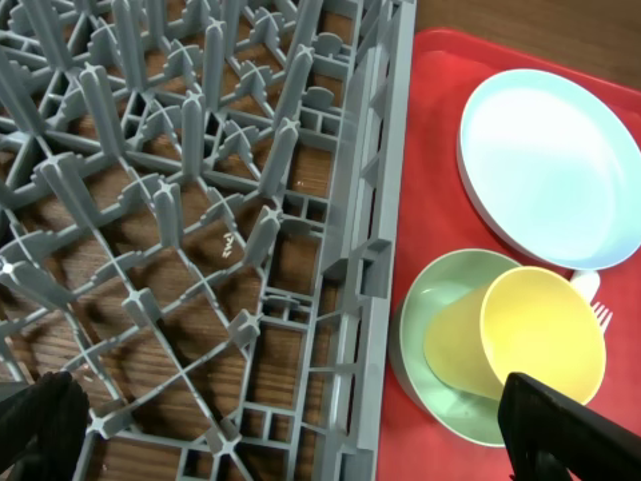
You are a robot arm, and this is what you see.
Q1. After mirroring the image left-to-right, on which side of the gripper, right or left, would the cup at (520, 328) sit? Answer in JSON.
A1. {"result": "left"}

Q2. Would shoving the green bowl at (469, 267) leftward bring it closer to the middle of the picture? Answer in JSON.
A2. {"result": "yes"}

